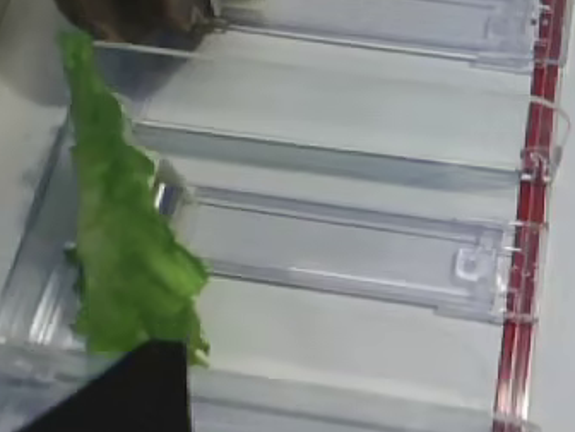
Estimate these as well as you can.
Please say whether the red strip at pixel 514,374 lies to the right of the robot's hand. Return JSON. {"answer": true}
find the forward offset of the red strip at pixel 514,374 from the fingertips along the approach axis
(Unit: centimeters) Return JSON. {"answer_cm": 14.4}
